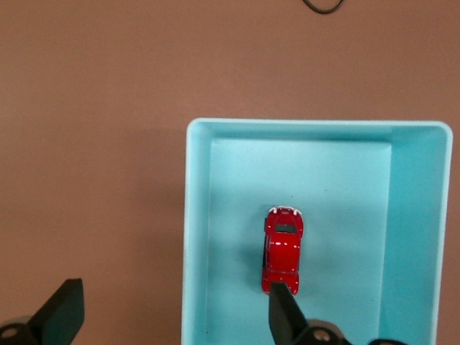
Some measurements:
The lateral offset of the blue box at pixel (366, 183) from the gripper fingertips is 21.5 centimeters right.
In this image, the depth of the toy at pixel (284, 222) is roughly 37.5 centimeters.
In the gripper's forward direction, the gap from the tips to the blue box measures 22.2 centimeters.
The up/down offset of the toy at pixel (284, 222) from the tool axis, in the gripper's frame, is 2.2 centimeters down.
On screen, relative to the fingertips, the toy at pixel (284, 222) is higher.
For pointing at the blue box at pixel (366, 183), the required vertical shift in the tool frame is up.
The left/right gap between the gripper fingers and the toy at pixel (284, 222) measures 11.3 centimeters right.
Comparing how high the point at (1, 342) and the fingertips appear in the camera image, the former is lower.
